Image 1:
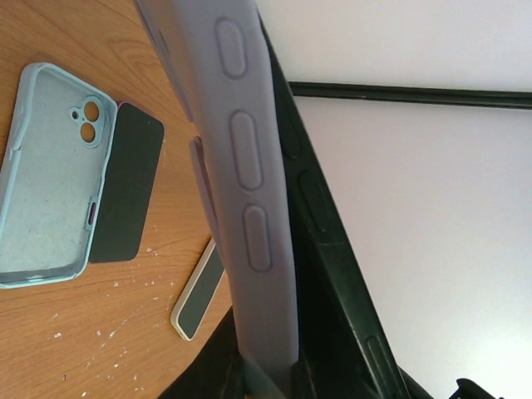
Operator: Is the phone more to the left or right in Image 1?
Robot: Left.
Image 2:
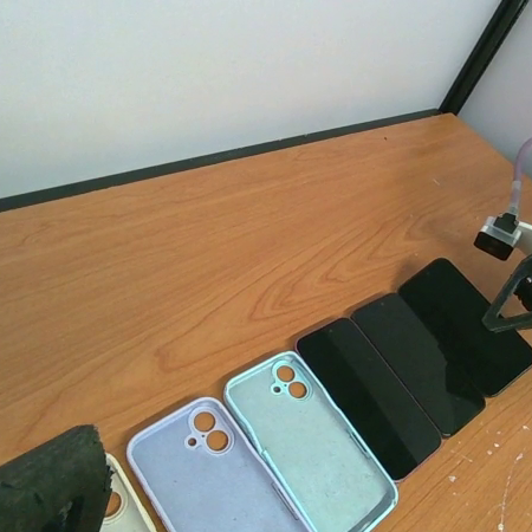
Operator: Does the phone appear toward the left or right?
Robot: Right.
